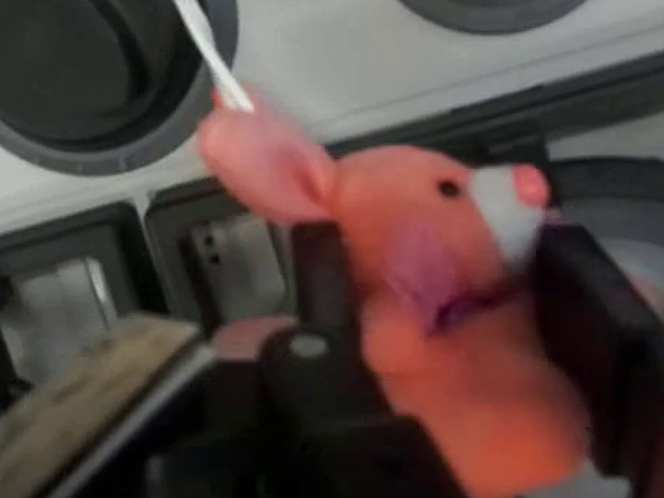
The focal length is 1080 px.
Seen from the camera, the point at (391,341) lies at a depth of fifteen centimetres.
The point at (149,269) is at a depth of twenty-one centimetres.
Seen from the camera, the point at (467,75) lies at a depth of nineteen centimetres.
